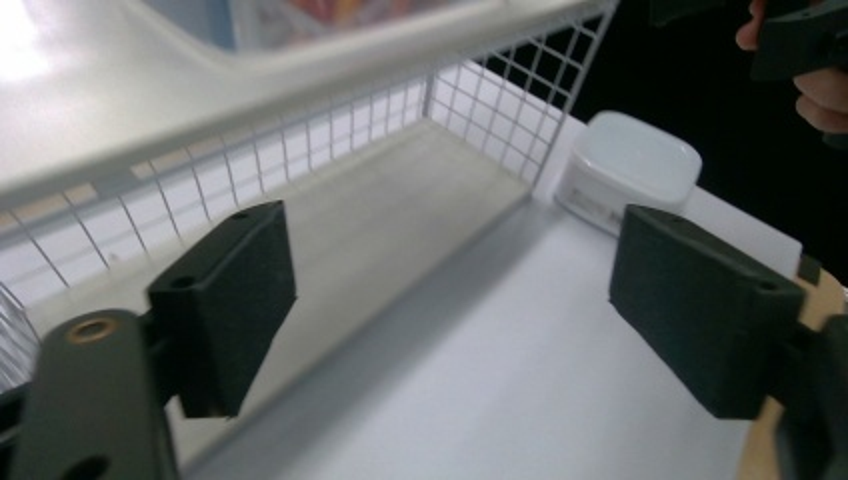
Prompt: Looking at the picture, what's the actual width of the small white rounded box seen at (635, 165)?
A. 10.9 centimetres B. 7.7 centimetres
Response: A.

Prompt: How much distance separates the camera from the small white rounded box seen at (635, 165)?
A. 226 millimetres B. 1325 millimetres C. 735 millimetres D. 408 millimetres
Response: D.

